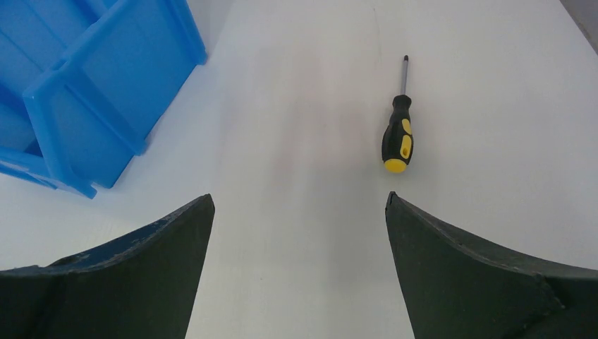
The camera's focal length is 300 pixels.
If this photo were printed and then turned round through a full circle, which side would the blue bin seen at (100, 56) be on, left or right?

left

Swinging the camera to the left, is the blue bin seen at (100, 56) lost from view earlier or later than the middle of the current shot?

later

